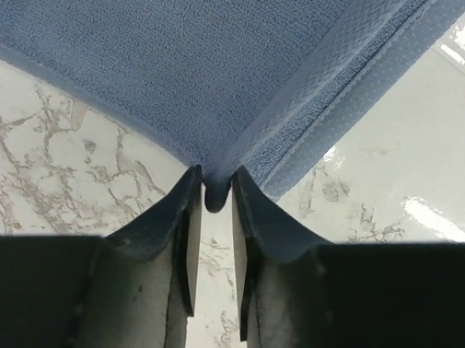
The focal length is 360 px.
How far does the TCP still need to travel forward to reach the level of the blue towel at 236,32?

Approximately 4.1 centimeters

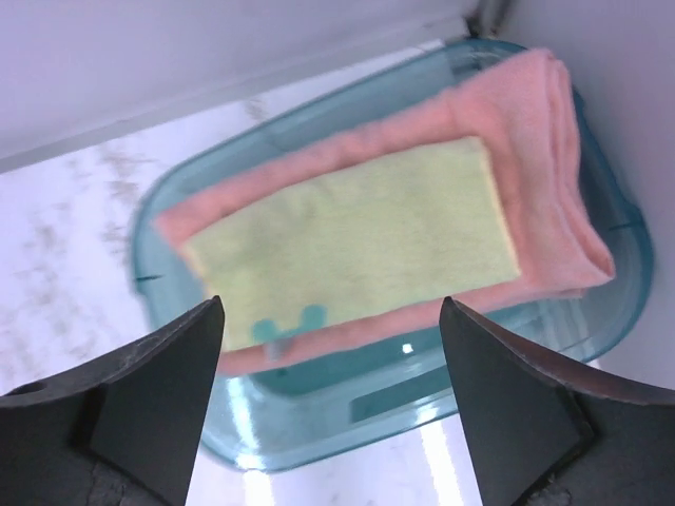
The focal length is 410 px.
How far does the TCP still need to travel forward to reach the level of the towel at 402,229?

Approximately 15.0 centimeters

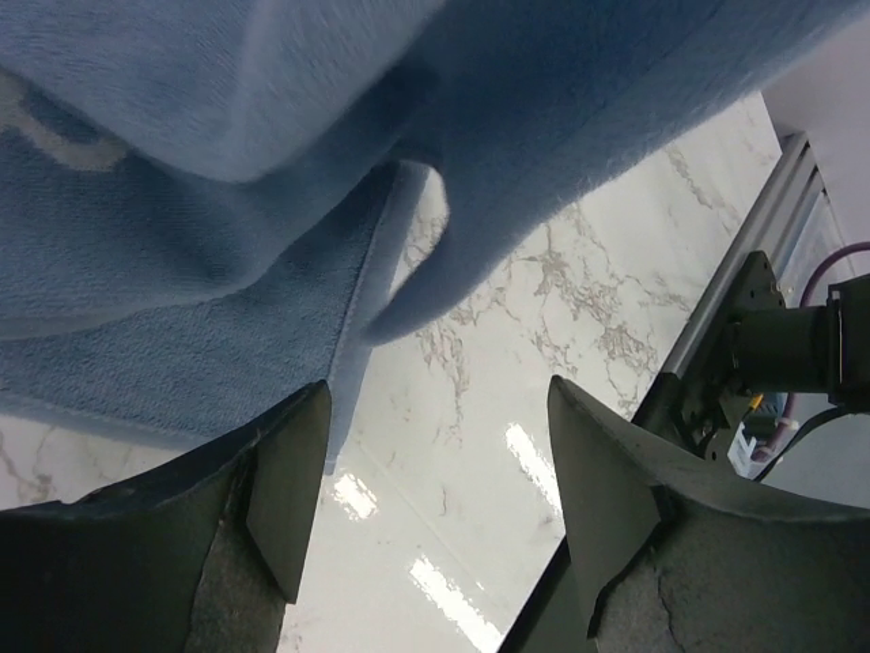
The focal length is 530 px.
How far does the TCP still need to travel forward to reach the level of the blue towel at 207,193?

Approximately 6.2 centimeters

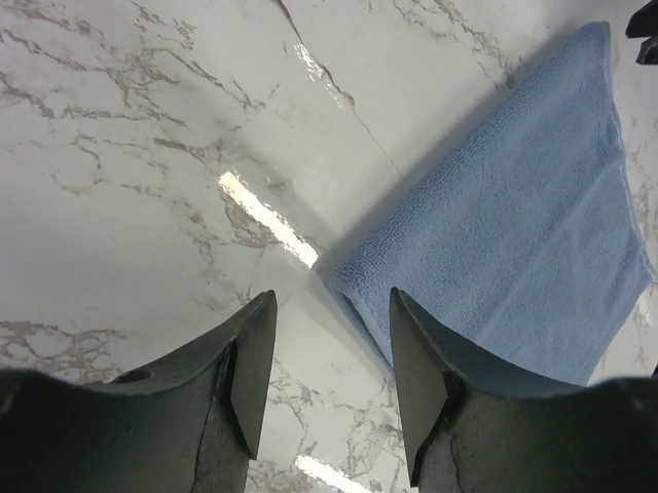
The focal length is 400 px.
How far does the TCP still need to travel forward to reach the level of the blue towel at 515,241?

Approximately 7.8 centimeters

